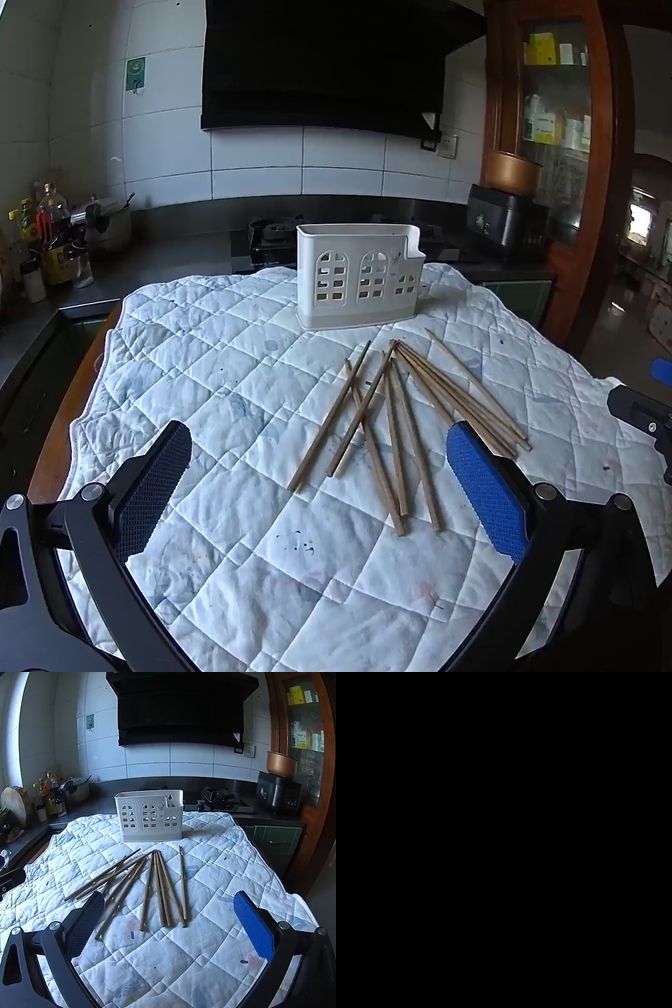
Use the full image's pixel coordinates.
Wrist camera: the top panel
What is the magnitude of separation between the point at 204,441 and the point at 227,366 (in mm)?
121

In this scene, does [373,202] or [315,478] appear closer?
[315,478]

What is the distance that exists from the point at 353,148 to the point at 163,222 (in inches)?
29.76

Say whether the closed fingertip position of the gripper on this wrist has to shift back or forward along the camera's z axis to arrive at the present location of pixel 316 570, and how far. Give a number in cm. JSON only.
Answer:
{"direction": "forward", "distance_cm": 5.4}

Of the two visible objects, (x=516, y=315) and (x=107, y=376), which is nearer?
(x=107, y=376)

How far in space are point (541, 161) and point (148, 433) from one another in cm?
152.6

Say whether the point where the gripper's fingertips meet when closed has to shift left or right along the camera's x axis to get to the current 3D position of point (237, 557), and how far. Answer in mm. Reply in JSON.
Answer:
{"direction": "left", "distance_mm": 63}

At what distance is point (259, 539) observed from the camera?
0.202 metres

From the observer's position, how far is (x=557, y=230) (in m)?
1.017

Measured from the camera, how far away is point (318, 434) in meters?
0.293

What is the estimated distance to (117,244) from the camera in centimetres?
79.6

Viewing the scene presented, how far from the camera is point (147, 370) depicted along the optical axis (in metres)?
0.358

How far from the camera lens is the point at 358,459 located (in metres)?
0.278

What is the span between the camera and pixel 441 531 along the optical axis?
21.3cm

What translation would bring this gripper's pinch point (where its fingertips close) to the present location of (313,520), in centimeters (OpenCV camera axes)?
(-0.8, 11.1, 9.1)

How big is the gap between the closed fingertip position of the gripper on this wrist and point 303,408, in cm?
20.6

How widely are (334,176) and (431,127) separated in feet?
1.496

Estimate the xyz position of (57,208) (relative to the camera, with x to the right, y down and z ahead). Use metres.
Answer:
(-0.738, -0.345, 0.552)

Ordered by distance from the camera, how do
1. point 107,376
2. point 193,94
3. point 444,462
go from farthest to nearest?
1. point 193,94
2. point 107,376
3. point 444,462

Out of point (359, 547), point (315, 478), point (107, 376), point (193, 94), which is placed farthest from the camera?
point (193, 94)

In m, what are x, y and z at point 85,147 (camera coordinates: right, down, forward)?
(-0.879, -0.677, 0.712)

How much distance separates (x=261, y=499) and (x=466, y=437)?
0.202m

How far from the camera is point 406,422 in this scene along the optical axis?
31.9 cm

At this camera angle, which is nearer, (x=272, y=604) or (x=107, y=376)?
(x=272, y=604)

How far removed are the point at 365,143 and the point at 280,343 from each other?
1001 millimetres

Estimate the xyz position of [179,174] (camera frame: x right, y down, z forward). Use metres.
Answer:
(-0.540, -0.570, 0.915)

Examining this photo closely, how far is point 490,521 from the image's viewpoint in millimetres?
69
